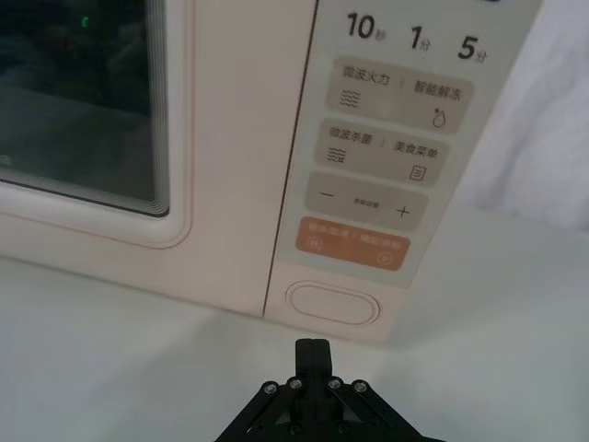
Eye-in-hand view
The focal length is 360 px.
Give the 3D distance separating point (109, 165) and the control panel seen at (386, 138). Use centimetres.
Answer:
14.7 cm
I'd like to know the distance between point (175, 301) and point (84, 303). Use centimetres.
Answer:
5.8 cm
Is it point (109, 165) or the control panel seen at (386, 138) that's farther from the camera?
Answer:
Point (109, 165)
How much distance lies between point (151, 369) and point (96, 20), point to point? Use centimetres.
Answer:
18.2 cm
